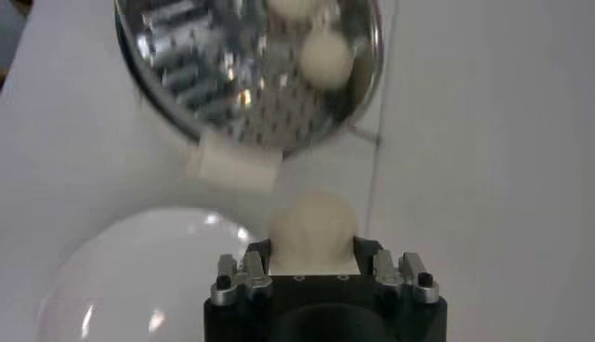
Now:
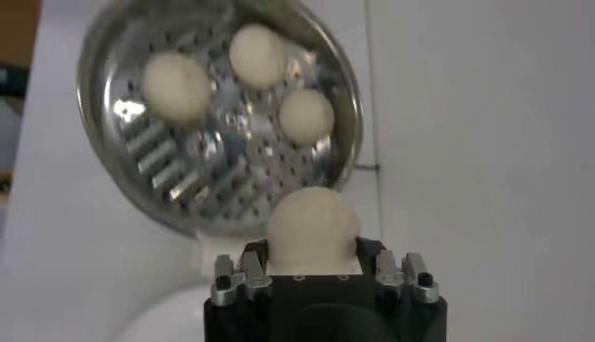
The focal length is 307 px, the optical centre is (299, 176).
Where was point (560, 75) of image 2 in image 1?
[577, 64]
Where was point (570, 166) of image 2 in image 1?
[567, 150]
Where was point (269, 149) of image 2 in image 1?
[283, 79]
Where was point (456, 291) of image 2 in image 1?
[432, 261]
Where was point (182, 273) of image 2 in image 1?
[170, 192]
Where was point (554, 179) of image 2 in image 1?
[549, 162]
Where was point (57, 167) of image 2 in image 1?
[63, 56]
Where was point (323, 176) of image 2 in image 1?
[330, 119]
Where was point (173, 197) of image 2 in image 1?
[181, 100]
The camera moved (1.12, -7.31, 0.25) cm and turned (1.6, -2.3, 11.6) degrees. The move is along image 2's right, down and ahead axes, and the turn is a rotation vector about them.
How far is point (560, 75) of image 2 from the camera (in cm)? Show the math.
Match in image 1: (577, 64)
Lens distortion: small
Corrected for the turn = (577, 64) rotated by (-1.6, 2.3, -11.6) degrees = (568, 14)
Shift in y = 14 − 75 = -61 px
Pixels from centre = 14 − 176 = -162 px
Depth = (focal length × move down − pixels from centre × move ahead) / shift = (307 × (-7.31) − (-162) × 0.25) / (-61) = (-2244.17 − (-40.5)) / (-61) = -2203.67 / (-61) = 36.1 cm
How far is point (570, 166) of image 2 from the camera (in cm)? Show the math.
Match in image 1: (567, 150)
Lens distortion: small
Corrected for the turn = (567, 150) rotated by (-1.6, 2.3, -11.6) degrees = (578, 101)
Shift in y = 101 − 166 = -65 px
Pixels from centre = 101 − 176 = -75 px
Depth = (focal length × move down − pixels from centre × move ahead) / shift = (307 × (-7.31) − (-75) × 0.25) / (-65) = (-2244.17 − (-18.75)) / (-65) = -2225.42 / (-65) = 34.2 cm
